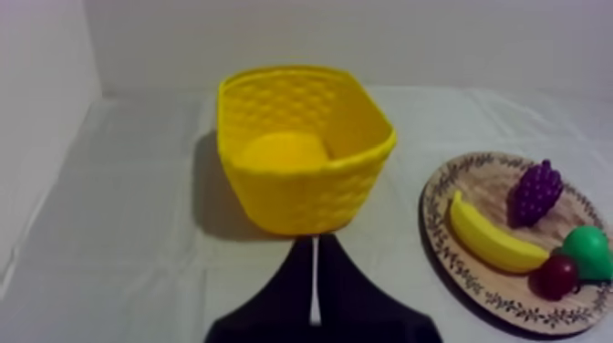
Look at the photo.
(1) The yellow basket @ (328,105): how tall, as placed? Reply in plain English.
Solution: In this pose, the height of the yellow basket @ (328,105) is 11.5 centimetres.
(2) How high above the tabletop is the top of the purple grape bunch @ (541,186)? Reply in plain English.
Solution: Measured up from the tabletop, the highest point of the purple grape bunch @ (541,186) is at 5.5 centimetres.
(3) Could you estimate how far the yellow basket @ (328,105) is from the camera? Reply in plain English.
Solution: From the lens, the yellow basket @ (328,105) is about 53.1 centimetres away.
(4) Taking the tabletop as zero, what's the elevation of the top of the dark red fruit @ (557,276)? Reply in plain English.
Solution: Measured up from the tabletop, the highest point of the dark red fruit @ (557,276) is at 4.7 centimetres.
